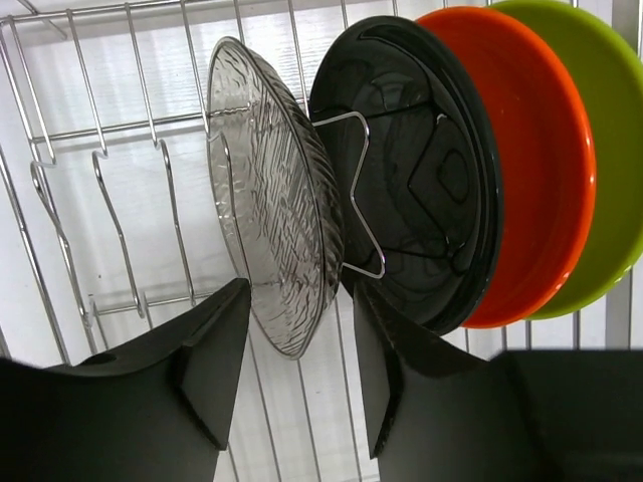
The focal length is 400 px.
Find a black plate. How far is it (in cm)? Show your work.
Position in the image: (447, 268)
Opposite edges: (365, 20), (470, 314)
Apparent span = sqrt((470 - 365)^2 + (314 - 20)^2) = 312 px
Actual span: about 12.9 cm
Distance = focal length * actual span / apparent span = 400 * 12.9 / 312 = 16.5 cm
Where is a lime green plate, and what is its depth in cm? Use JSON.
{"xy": [606, 69], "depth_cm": 13.8}
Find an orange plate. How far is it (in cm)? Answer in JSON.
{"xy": [529, 95], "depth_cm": 14.6}
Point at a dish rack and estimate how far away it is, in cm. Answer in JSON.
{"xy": [117, 245], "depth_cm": 26.2}
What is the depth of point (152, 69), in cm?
24.1
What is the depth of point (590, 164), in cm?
13.0
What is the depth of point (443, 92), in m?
0.14
